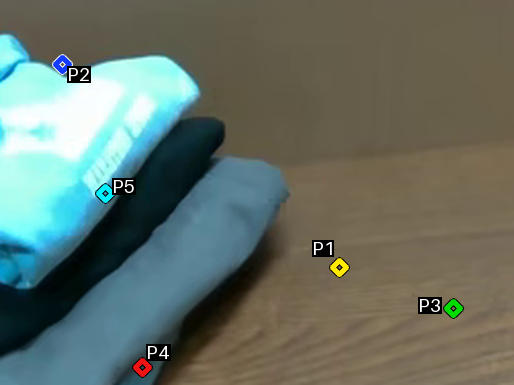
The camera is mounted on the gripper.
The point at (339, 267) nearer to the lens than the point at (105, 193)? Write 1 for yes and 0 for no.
0

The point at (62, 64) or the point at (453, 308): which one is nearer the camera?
point at (453, 308)

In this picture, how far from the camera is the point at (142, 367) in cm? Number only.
33.9

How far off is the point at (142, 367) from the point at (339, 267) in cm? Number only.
16.4

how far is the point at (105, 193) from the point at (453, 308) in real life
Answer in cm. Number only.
20.9

